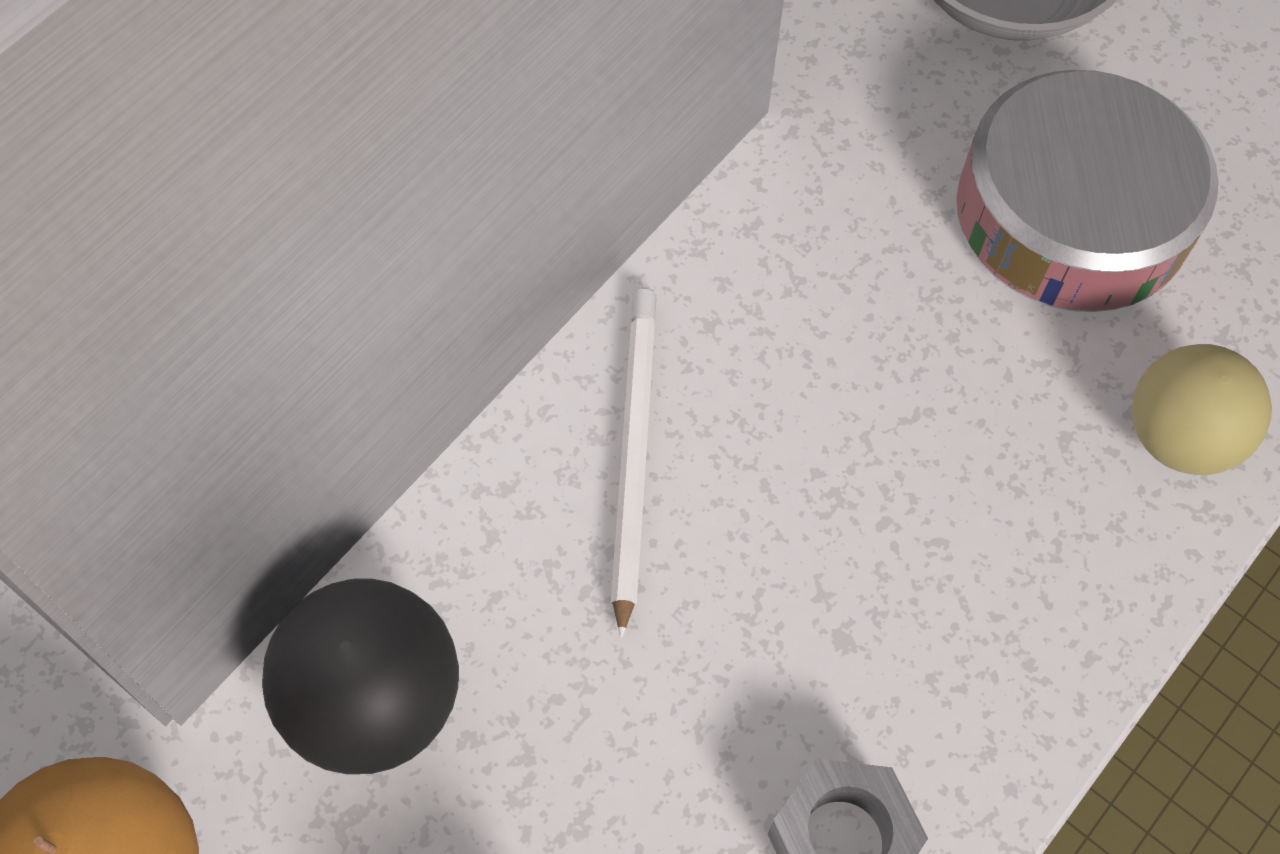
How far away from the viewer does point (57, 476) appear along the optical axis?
1.074 feet

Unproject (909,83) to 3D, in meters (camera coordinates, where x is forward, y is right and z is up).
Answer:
(0.572, 0.103, 0.132)

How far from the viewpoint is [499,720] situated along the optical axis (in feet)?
1.513

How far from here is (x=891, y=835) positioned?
1.411ft

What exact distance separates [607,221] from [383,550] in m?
0.132

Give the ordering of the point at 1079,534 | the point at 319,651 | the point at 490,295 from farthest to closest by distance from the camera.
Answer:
the point at 1079,534
the point at 490,295
the point at 319,651

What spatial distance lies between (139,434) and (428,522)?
0.511ft

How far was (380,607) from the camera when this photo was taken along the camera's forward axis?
0.422 m

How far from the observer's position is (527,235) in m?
0.454

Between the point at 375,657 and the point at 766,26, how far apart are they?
25.3 centimetres

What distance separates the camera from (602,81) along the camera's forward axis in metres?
0.433

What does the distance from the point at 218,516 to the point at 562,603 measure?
12.3cm

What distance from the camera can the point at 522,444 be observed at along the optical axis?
50.3 centimetres

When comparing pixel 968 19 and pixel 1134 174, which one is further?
pixel 968 19

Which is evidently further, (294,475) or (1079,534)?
(1079,534)

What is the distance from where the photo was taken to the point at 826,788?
17.03 inches

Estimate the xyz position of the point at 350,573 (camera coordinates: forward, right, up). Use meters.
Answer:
(0.482, -0.093, -0.047)
